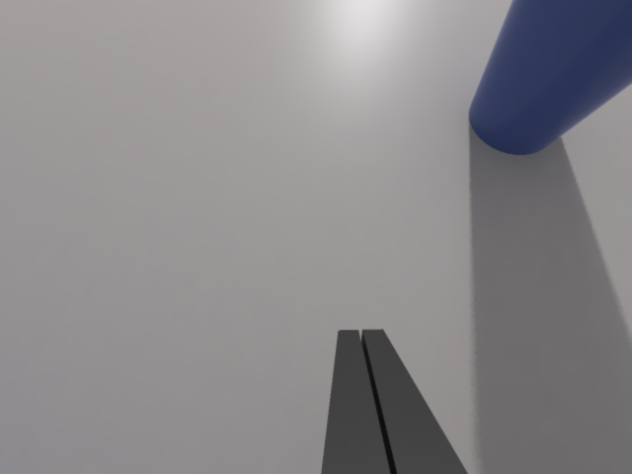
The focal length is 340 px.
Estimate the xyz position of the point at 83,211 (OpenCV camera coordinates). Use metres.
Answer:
(-0.146, -0.016, 0.212)

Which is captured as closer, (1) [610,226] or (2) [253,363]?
(2) [253,363]

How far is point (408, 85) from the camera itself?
244mm

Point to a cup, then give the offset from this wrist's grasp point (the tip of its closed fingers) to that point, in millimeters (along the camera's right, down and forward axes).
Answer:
(551,71), offset (99, -107, 67)

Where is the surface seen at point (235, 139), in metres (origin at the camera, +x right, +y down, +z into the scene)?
(-0.055, -0.066, 0.229)

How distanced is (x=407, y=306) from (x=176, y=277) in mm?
133

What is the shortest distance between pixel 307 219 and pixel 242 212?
0.04m

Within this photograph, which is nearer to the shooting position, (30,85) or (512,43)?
(512,43)

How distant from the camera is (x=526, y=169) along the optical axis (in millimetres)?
218

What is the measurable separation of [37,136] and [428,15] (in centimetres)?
30.3

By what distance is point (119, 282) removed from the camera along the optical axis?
19.5 cm

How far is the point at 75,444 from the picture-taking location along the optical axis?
0.17 metres

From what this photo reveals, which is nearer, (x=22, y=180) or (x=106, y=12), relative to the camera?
(x=22, y=180)

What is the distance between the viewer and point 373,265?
0.20 meters

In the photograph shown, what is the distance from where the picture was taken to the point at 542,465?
161 millimetres

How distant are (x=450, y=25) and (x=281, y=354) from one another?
27.3 cm

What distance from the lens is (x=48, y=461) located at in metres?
0.16

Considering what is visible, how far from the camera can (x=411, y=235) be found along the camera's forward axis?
0.666 ft
